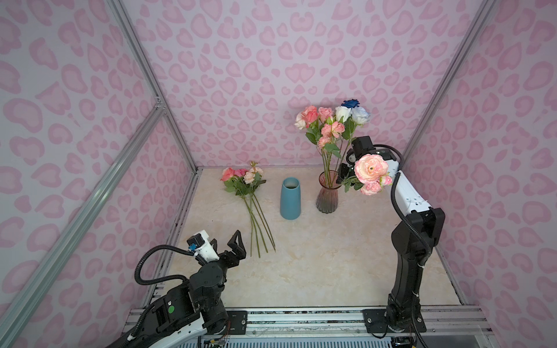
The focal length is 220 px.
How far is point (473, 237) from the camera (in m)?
0.809
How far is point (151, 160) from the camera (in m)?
0.914
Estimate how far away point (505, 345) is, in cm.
68.5
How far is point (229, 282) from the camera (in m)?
0.842
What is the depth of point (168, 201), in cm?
104.6
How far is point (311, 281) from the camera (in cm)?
83.9
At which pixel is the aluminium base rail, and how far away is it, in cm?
(241, 327), 73.4 cm
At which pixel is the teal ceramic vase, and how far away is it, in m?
(290, 200), 0.933 m
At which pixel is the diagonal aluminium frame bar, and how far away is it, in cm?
(68, 239), 52.7 cm
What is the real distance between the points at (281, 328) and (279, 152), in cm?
81.3
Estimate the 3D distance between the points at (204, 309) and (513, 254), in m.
0.954
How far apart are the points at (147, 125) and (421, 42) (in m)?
1.074
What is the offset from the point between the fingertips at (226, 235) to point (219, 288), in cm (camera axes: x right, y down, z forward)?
3.5, 8.0, -18.7
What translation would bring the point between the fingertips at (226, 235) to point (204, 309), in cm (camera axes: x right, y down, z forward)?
-5.2, 20.9, -4.9
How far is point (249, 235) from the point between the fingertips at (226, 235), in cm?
25.7
